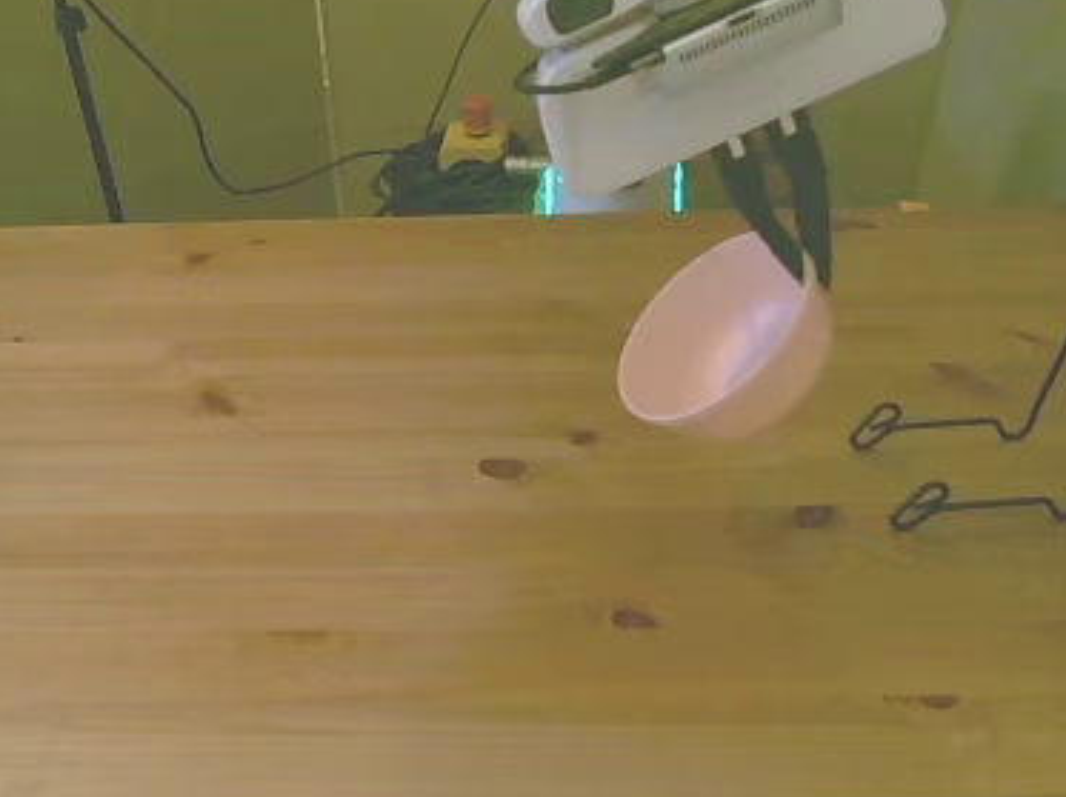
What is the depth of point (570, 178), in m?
0.559
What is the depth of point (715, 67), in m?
0.541
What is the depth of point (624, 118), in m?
0.550
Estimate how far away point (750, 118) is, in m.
0.549
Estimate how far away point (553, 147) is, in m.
0.552
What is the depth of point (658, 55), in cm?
54.2
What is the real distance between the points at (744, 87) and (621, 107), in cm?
5.9
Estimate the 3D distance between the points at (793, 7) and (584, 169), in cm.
12.3
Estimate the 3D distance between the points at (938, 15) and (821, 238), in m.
0.119
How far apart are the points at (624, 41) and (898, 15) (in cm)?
13.0
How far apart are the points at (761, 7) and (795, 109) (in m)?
0.054
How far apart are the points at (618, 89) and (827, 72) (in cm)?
9.9
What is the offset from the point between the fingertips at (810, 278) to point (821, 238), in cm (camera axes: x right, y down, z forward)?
0.0, -2.0, -1.9
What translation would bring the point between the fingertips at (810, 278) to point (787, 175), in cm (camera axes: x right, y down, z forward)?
-2.1, -5.1, -3.0
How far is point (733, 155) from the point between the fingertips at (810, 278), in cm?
8.4
